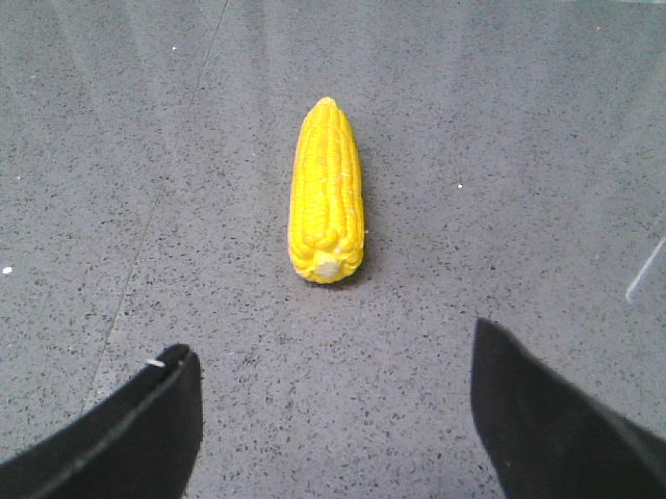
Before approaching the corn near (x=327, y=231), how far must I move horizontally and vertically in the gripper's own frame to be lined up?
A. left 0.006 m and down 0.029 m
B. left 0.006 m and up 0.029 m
A
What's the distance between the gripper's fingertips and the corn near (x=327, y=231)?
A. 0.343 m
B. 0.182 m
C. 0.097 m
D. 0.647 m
B
